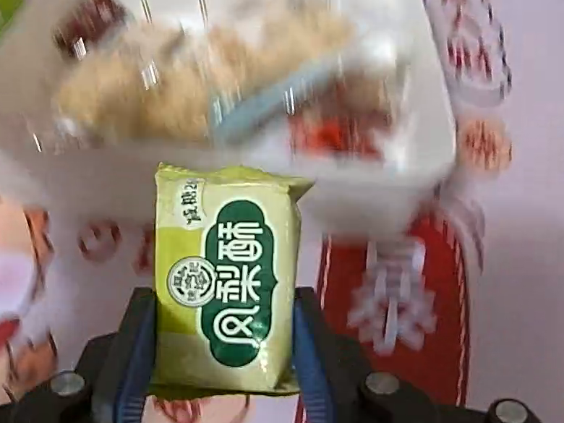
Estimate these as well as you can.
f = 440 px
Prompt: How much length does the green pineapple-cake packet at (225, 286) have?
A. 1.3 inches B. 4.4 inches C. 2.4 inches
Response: C

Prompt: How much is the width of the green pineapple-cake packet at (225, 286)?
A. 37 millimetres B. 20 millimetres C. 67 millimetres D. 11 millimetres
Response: A

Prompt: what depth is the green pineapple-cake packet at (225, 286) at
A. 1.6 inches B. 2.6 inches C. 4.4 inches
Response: C

